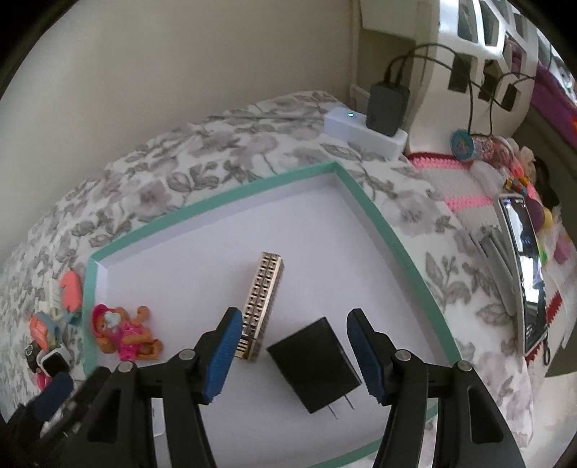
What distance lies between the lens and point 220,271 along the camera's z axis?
0.606 feet

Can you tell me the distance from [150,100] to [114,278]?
1.204 ft

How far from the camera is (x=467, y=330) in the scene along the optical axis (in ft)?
0.469

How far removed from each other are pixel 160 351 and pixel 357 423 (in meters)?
0.165

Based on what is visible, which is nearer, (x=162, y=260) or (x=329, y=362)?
(x=329, y=362)

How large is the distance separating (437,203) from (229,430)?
0.988 feet

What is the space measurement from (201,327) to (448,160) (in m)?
0.402

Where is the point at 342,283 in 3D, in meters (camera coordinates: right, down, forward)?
(0.040, 0.024, 0.174)

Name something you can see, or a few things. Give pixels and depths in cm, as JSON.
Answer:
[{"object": "gold patterned case", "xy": [260, 304], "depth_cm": 14.8}, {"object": "black charger", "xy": [316, 364], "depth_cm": 11.9}]

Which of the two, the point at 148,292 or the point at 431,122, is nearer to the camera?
the point at 148,292

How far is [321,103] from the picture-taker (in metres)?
0.345

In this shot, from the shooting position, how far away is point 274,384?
0.138 metres

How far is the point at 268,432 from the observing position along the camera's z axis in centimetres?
12.0

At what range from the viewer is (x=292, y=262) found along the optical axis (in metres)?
0.186

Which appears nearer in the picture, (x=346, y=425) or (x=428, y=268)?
(x=346, y=425)

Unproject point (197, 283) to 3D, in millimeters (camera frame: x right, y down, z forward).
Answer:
(-83, 26, 180)

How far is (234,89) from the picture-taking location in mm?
356

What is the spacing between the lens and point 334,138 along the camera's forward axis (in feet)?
0.915
